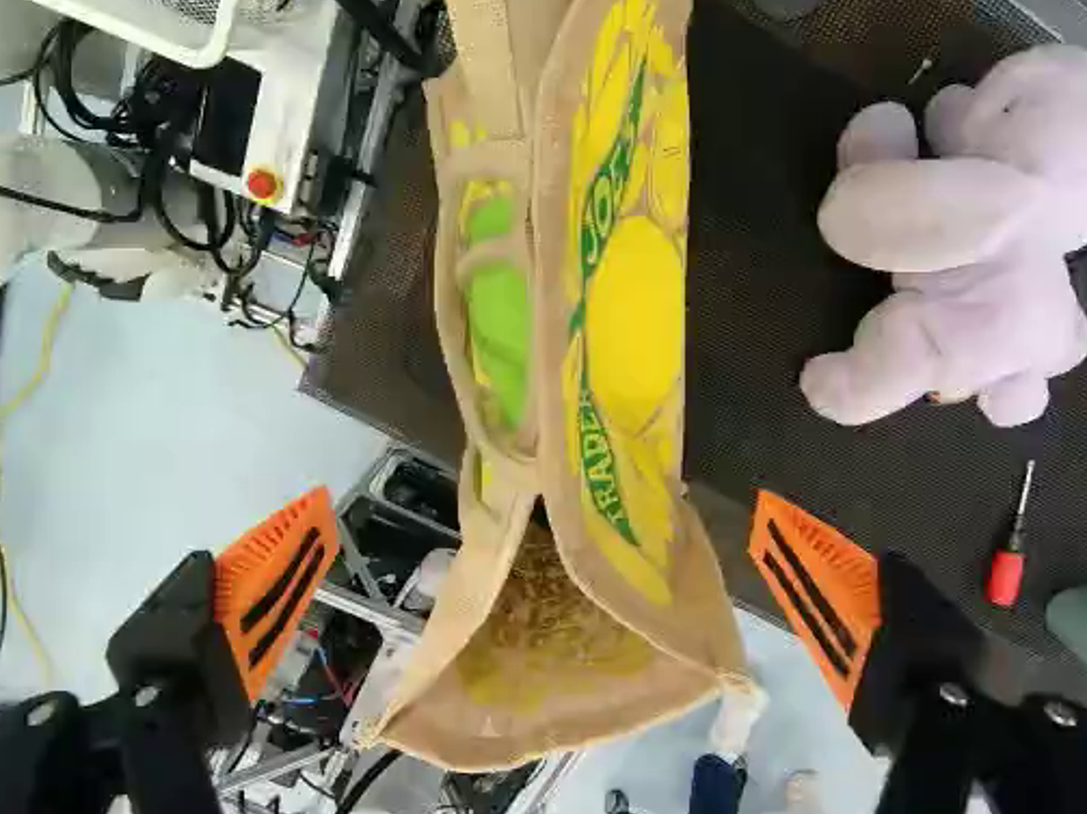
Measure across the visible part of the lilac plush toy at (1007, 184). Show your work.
True size ≈ 25.1 cm
Opposite edges: (983, 410), (1021, 54)
Size in pixels = √((1021 - 983)² + (410 - 54)²) = 358 px
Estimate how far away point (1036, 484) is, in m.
0.54
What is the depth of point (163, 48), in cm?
37.2
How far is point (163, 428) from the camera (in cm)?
127.1
